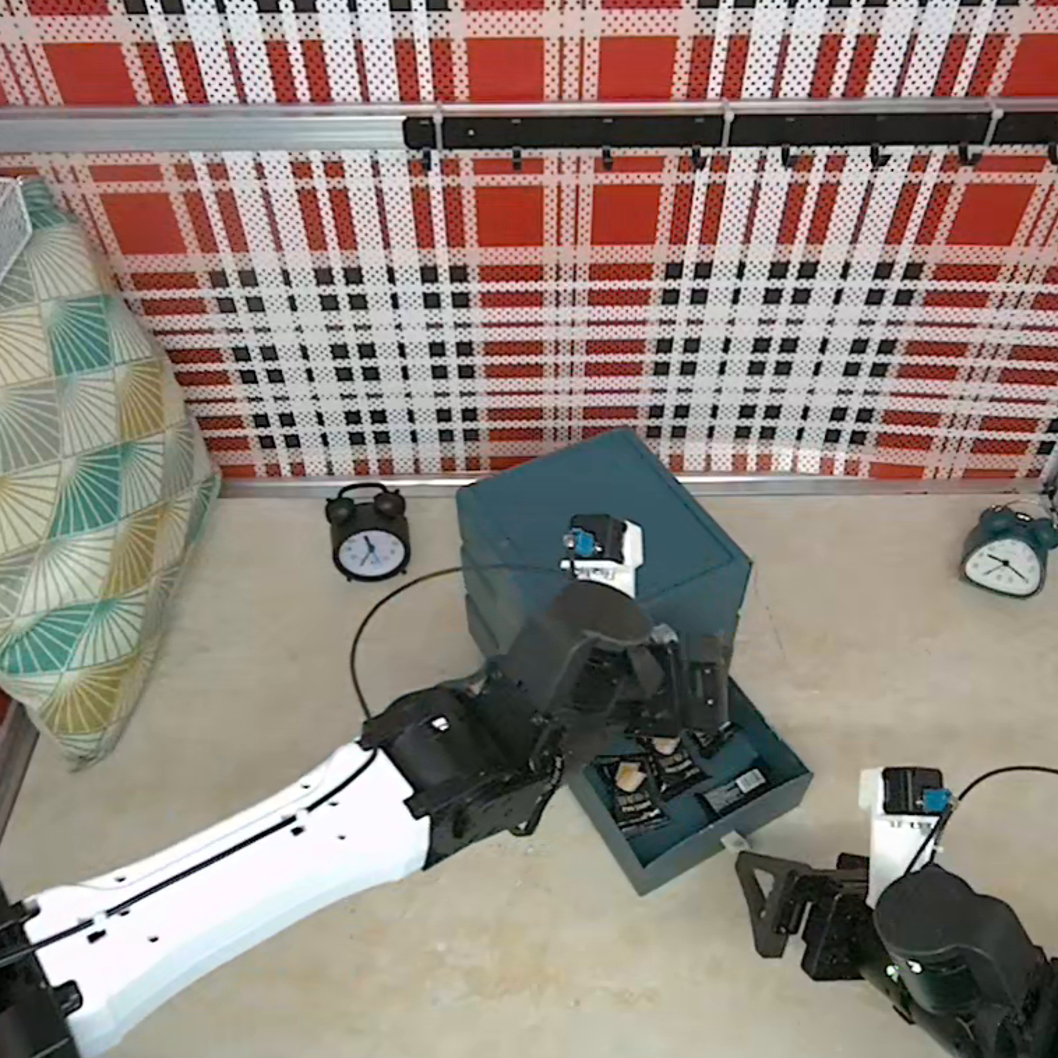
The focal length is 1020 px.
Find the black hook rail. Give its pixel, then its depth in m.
(880, 131), 0.903 m
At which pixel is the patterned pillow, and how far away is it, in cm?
(42, 508), 86.9 cm
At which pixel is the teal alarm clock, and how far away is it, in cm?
(1009, 549), 109.2 cm
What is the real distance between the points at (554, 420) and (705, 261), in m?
0.275
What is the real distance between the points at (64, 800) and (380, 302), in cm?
59.2
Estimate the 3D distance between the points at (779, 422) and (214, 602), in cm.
70.8
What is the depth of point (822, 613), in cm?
111.0
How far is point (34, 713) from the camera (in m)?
0.956
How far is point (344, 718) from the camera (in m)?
1.036
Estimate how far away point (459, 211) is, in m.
1.013
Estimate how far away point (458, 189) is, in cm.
99.1
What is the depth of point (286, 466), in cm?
129.1
